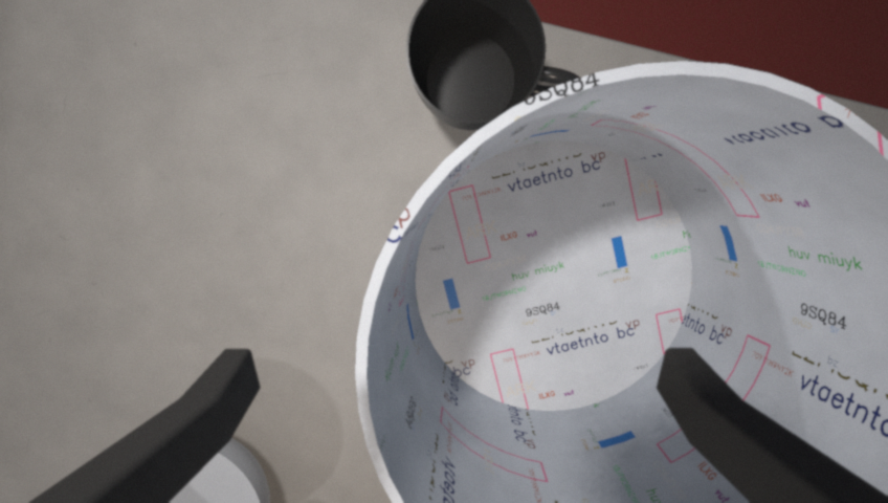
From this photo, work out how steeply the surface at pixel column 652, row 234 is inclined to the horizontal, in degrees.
0
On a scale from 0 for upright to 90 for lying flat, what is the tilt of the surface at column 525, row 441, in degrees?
2
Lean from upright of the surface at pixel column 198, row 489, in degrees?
90
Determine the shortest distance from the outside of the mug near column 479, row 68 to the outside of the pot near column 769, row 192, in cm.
1
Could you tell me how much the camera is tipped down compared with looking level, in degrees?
82
